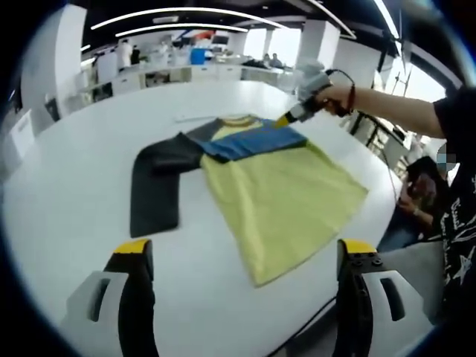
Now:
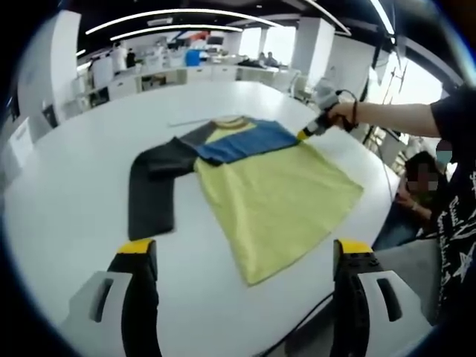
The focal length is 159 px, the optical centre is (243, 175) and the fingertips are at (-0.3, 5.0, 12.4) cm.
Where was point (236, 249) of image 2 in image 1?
[244, 248]
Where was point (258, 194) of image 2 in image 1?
[265, 192]
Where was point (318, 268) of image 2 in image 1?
[325, 270]
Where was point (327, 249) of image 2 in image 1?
[333, 249]
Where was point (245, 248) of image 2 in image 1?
[253, 247]
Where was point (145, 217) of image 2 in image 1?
[148, 213]
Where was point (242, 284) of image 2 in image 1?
[250, 284]
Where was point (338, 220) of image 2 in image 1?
[343, 221]
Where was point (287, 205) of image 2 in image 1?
[294, 205]
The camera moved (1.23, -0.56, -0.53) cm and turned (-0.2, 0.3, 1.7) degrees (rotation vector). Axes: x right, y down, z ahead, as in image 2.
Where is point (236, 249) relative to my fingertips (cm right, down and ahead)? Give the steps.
Same point in image 1: (244, 248)
Lens distortion: small
Without the rotation = (244, 248) rotated by (0.2, -0.3, -1.7) degrees = (245, 247)
Disparity in x = 245 - 236 = 9 px, too small to triangulate
Depth ≈ 21.0 cm
Right of the camera ≈ -1.0 cm
Down from the camera ≈ 10.7 cm
Offset = (right, down, depth) - fingertips = (-1.0, 10.7, 21.0) - (-0.3, 5.0, 12.4) = (-0.7, 5.7, 8.6) cm
Between the fingers? no
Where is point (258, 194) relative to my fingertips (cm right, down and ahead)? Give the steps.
Same point in image 1: (265, 192)
Lens distortion: small
Without the rotation = (265, 192) rotated by (0.2, -0.3, -1.7) degrees = (265, 191)
Disparity in x = 265 - 258 = 7 px, too small to triangulate
Depth ≈ 28.9 cm
Right of the camera = (x - centre x) · depth / focal length = (258 - 243) · 28.9 / 159 = 2.7 cm
Down from the camera = (y - centre y) · depth / focal length = (194 - 175) · 28.9 / 159 = 3.5 cm
Offset = (right, down, depth) - fingertips = (2.7, 3.5, 28.9) - (-0.3, 5.0, 12.4) = (3.0, -1.5, 16.5) cm
Between the fingers? no
